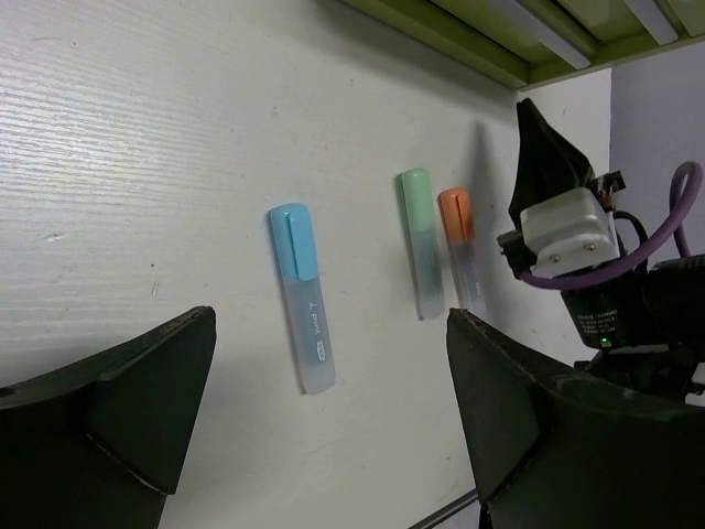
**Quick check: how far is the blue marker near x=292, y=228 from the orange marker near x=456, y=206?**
That's roughly 16.6cm.

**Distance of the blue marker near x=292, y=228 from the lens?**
Approximately 24.9cm.

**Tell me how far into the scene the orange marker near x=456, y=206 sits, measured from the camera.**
Estimated at 35.7cm.

